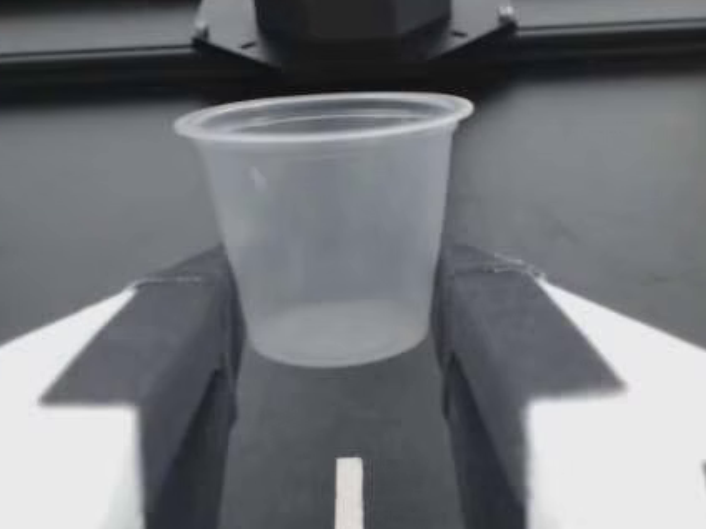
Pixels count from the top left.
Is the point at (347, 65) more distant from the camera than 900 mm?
nope
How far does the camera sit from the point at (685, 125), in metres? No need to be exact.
about 0.54 m
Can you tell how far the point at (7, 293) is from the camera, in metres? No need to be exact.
about 0.45 m
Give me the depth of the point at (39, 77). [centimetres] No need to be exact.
about 64 cm
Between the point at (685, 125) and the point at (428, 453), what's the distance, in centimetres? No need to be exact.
about 27 cm
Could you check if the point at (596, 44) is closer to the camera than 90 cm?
yep
